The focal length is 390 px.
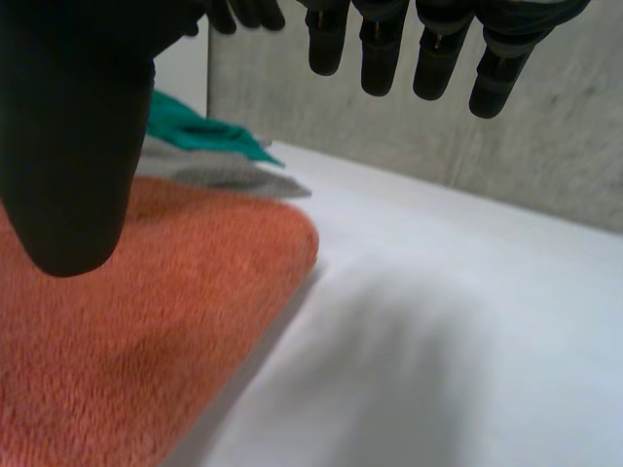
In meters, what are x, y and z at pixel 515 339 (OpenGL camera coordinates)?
(0.134, -0.070, -0.245)

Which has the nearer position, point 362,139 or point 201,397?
point 201,397

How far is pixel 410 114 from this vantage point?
62.3 cm

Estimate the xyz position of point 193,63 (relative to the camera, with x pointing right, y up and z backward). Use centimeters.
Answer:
(-24.9, 36.2, -82.8)

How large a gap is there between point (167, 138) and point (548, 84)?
52.3 cm

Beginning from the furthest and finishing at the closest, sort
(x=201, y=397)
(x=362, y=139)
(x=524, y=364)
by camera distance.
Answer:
(x=362, y=139)
(x=524, y=364)
(x=201, y=397)

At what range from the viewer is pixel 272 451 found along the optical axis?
6.21 inches

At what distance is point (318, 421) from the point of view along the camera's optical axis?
17.3cm

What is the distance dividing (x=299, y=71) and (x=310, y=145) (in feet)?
0.456

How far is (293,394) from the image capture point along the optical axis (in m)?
0.185

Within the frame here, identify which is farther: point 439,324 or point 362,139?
point 362,139

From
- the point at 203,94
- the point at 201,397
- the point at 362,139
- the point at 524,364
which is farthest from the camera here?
the point at 203,94

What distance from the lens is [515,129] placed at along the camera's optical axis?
1.775 feet

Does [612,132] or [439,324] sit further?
[612,132]

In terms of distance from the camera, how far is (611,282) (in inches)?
13.74

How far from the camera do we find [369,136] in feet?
2.214

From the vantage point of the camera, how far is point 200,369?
160 mm

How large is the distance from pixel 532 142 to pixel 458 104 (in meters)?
0.118

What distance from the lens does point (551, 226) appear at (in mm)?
495

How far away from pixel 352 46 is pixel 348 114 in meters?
0.112

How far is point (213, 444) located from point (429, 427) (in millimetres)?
97

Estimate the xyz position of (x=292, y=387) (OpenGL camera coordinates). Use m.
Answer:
(-0.008, -0.077, -0.188)

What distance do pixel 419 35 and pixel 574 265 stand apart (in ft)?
1.320
